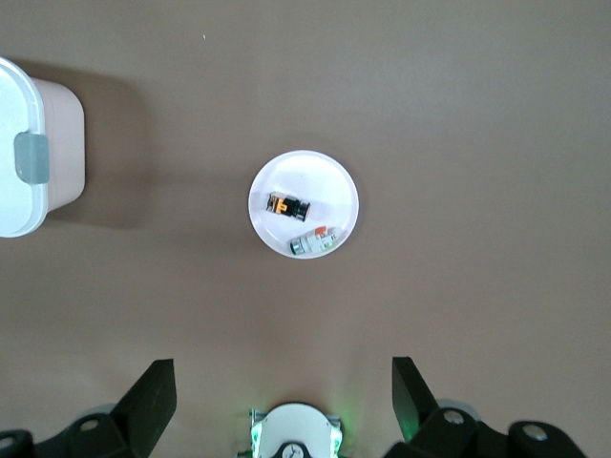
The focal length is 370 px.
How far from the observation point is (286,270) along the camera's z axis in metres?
0.67

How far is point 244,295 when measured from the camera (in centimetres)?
68.6

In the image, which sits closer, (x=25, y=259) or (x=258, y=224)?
(x=258, y=224)

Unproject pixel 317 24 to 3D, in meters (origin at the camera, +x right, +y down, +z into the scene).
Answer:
(0.015, -0.311, 0.554)

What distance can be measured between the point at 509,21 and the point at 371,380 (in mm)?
656

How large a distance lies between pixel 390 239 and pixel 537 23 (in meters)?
0.39

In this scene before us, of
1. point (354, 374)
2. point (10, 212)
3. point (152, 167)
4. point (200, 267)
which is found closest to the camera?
point (10, 212)

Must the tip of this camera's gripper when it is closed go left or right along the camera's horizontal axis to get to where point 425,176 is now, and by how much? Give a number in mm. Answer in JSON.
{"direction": "right", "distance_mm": 205}

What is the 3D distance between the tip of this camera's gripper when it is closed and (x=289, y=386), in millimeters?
631

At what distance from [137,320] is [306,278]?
13.45 inches

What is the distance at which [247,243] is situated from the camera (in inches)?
25.89

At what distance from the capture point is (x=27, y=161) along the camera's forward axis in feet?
1.56

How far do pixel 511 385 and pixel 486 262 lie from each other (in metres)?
0.27

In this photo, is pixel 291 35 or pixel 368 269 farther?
pixel 368 269

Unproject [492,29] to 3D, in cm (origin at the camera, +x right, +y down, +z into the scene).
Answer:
(27.5, -30.0, 54.5)

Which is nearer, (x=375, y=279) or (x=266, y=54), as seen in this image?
(x=266, y=54)

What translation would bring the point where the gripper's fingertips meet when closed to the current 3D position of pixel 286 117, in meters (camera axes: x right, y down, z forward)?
(-0.023, -0.241, 0.431)

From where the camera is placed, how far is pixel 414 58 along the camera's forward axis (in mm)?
561

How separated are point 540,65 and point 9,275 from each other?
99.4cm

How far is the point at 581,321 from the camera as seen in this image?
669 millimetres

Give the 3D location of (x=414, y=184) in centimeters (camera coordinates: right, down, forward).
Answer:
(17.8, -7.6, 61.5)

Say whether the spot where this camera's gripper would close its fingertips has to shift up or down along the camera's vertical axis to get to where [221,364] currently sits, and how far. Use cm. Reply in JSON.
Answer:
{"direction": "down", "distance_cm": 20.6}

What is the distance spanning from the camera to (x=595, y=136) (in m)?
0.58

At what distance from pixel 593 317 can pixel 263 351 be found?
2.016 feet

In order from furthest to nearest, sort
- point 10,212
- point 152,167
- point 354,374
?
point 354,374 > point 152,167 > point 10,212

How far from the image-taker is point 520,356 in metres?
0.70

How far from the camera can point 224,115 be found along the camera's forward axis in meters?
0.60
